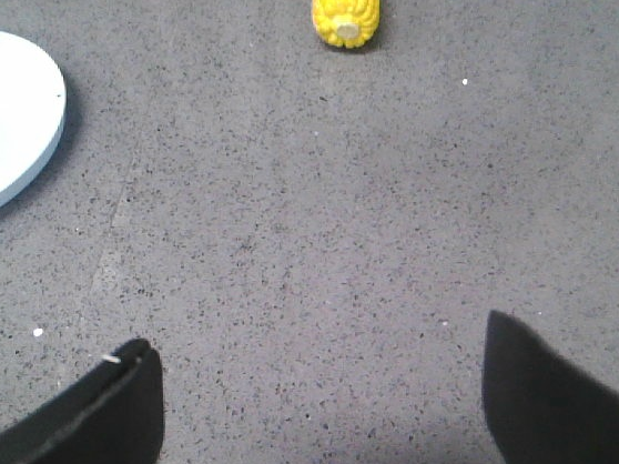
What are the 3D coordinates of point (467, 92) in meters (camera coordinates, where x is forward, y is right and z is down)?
(0.398, 0.116, -0.102)

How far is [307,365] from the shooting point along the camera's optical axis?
0.289m

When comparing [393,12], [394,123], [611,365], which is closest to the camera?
[611,365]

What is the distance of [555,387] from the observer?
3.46 inches

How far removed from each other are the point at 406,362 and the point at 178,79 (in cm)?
26.3

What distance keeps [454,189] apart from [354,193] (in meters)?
0.064

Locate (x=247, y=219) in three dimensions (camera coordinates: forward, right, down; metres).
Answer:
(0.339, -0.038, -0.008)

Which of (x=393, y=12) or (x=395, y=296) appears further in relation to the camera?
(x=393, y=12)

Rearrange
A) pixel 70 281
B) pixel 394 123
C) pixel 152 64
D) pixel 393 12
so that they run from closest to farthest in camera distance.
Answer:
pixel 70 281
pixel 394 123
pixel 152 64
pixel 393 12

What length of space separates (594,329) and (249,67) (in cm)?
29.1

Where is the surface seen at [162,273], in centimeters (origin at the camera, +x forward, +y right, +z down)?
(31.9, -8.5, 2.4)

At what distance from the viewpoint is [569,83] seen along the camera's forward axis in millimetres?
403

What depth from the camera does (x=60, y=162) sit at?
0.364 m

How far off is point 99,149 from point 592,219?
0.322 m

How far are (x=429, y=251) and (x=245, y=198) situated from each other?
0.119 m

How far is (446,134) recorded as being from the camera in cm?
37.6

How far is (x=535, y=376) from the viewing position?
0.094 meters

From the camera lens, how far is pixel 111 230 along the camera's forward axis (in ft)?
1.099

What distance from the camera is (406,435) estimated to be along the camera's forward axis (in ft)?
0.887

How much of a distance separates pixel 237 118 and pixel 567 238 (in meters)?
0.229

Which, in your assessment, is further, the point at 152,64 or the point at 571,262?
the point at 152,64

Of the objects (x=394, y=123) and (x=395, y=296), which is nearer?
(x=395, y=296)

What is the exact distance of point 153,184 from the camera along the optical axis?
1.160 feet
